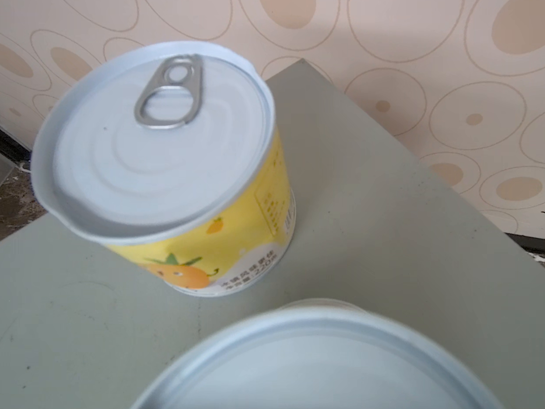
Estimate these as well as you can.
Prompt: Depth estimate for the surface at <150, 58>, please.
Response: 0.120 m

Prompt: Estimate how far the surface at <73, 153> lies from the surface at <150, 58> in the physical scene.
Response: 0.042 m

Prompt: the depth at the surface at <420, 191>?
Response: 0.141 m

Prompt: How far apart are the surface at <420, 191> and the surface at <354, 260> in real space, point to point?
Response: 0.049 m

Prompt: Work out how far the surface at <429, 204> is from the surface at <131, 301>.
Response: 0.147 m

